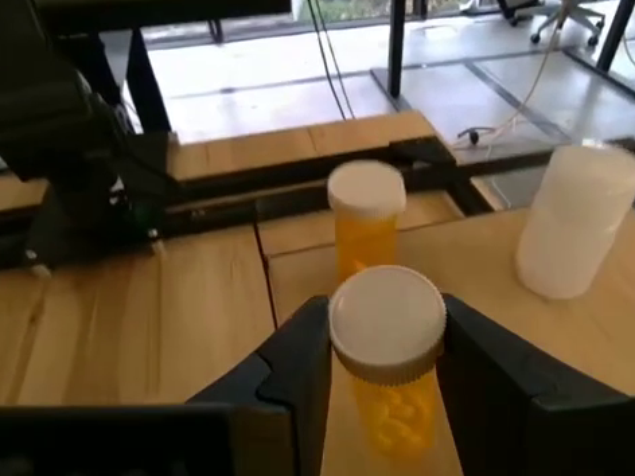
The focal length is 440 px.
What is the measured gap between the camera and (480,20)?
3.363 metres

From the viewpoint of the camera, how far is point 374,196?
148 millimetres

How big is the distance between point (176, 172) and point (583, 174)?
464mm

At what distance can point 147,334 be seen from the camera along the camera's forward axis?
0.363 m

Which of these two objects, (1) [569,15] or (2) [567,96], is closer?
(2) [567,96]

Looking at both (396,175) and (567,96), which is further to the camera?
(567,96)

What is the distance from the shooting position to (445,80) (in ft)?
8.743

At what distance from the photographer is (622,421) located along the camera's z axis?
0.041 m

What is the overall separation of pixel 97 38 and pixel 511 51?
2.977 metres

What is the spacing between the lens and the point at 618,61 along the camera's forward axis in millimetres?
2747

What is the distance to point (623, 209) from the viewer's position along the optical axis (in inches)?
6.12

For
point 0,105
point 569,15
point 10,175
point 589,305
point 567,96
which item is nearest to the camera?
point 589,305

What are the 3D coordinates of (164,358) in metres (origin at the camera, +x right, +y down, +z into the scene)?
(-0.118, 0.094, 0.345)

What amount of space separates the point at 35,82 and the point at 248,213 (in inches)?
8.07

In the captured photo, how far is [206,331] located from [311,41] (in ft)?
10.600

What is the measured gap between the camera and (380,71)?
2.766 metres

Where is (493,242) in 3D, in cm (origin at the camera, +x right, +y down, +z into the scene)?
(8.6, 0.2, 20.9)

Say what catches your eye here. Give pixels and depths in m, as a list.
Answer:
- white bottle [573,218]: 0.159 m
- shelf [483,272]: 0.196 m
- white cap [385,348]: 0.087 m
